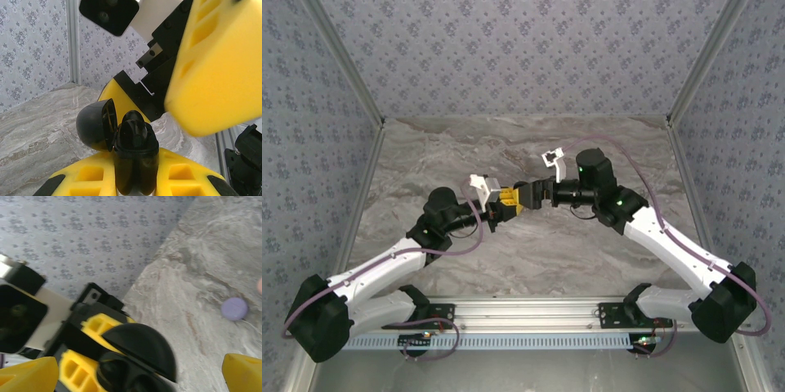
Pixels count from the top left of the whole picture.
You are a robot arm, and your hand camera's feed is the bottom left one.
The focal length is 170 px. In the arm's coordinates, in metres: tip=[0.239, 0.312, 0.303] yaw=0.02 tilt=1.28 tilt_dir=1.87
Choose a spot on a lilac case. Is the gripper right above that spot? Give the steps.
Lilac case: at (234, 308)
Going straight down, the gripper lands at: (140, 362)
Error right in the picture ≈ 0.023 m
Error up in the picture ≈ 0.172 m
Picture right, in the arm's axes = (cos(yaw), sin(yaw)) = (cos(0.02), sin(0.02)) = (1.000, 0.020)
Picture up, in the arm's axes = (-sin(yaw), cos(yaw)) = (-0.020, 1.000)
Move = error right × picture right + error up × picture up = 0.023 × (1.000, 0.020) + 0.172 × (-0.020, 1.000) = (0.020, 0.172) m
New position = tip + move = (0.239, 0.312) + (0.020, 0.172) = (0.259, 0.484) m
Distance to move = √(0.020² + 0.172²) = 0.173 m
Lined up (within 0.02 m)? 0.173 ≥ 0.02, so no
